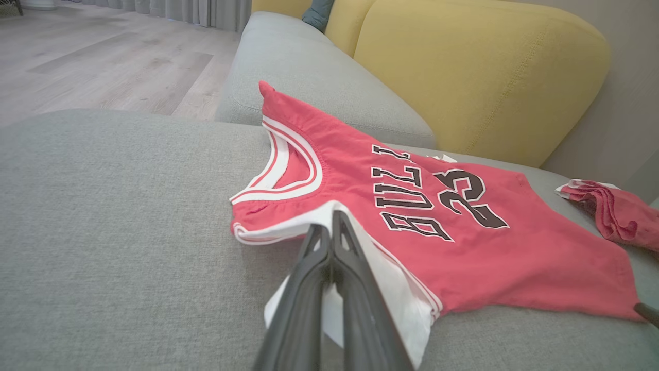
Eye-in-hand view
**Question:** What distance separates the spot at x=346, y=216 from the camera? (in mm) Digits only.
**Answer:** 100

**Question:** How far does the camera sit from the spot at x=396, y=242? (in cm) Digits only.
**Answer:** 22.2

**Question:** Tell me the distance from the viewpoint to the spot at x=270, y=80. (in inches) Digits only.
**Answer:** 23.5

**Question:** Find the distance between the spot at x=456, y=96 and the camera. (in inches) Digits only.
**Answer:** 26.6

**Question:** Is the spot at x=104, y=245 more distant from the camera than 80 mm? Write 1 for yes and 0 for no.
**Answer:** 1

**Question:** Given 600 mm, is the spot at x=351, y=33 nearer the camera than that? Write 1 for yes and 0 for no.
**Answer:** 0

